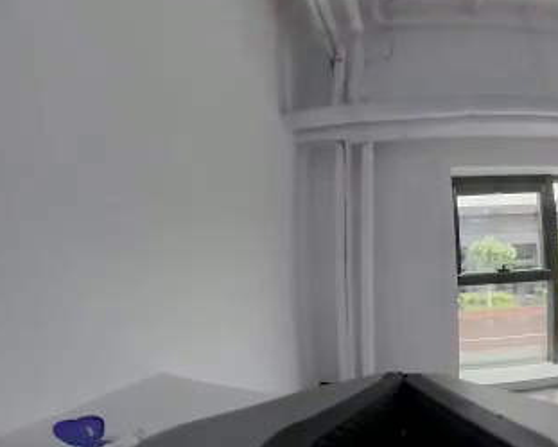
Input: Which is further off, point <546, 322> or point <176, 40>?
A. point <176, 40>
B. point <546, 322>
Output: B
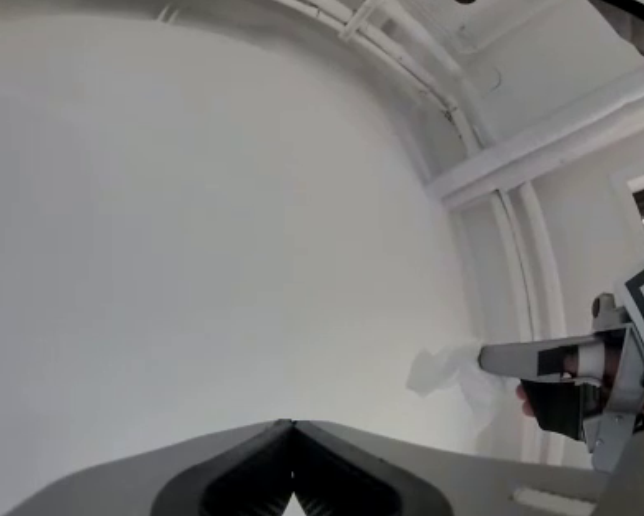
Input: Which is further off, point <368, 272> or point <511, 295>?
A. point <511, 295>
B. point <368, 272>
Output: A
